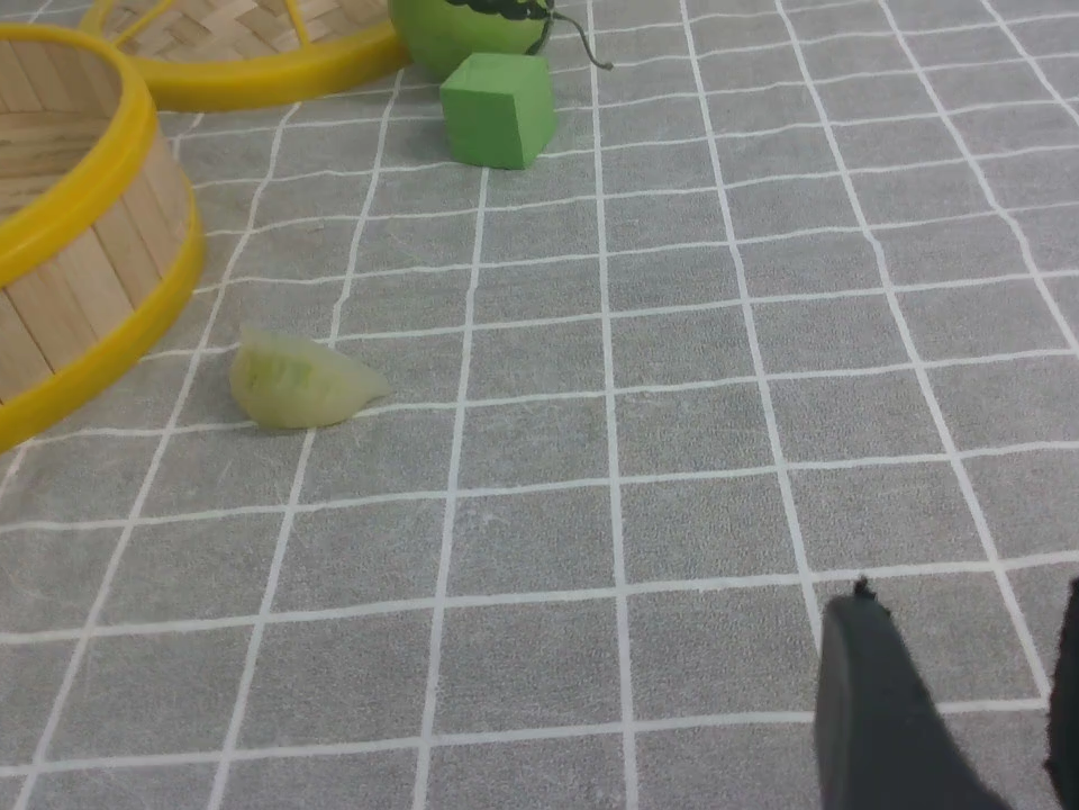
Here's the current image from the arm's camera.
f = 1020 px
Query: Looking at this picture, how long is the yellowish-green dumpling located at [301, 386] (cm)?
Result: 4.7 centimeters
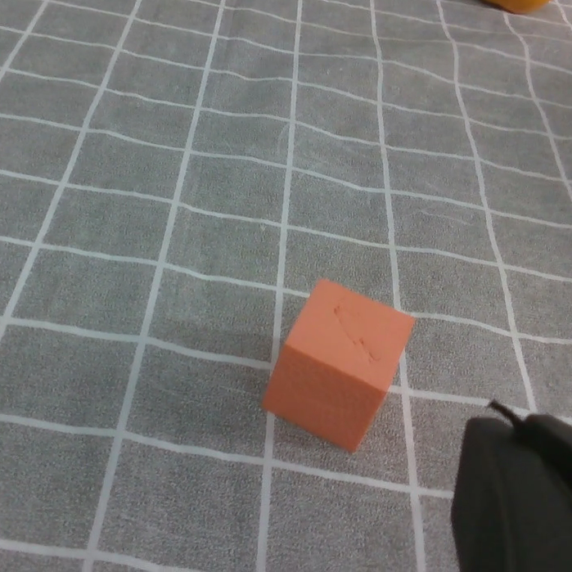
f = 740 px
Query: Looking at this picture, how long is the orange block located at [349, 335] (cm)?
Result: 5.0 centimeters
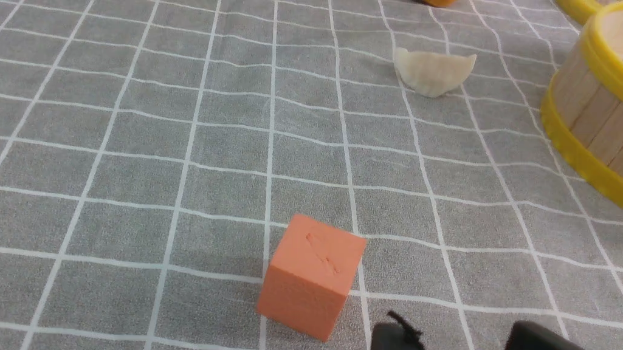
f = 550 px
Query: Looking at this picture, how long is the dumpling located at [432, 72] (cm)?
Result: 5.3 centimeters
